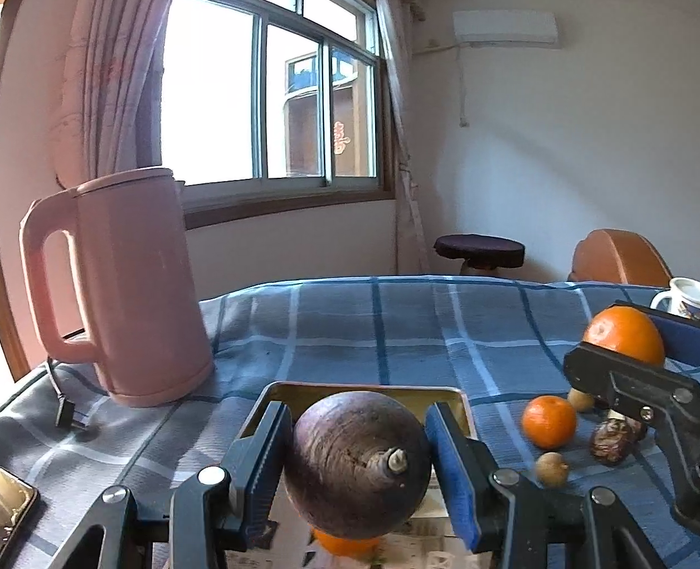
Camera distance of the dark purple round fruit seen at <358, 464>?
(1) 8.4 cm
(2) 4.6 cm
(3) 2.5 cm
1
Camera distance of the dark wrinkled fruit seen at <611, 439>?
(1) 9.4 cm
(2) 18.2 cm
2
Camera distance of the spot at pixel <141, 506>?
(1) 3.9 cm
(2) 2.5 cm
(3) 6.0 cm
3
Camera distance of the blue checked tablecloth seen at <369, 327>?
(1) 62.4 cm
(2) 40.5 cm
2
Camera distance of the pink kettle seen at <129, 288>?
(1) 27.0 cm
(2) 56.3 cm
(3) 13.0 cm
1
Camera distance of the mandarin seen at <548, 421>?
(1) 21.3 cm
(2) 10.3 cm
1
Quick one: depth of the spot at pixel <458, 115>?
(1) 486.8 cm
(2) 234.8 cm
2
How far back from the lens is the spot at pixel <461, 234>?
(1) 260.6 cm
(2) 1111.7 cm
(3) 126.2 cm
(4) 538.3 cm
1
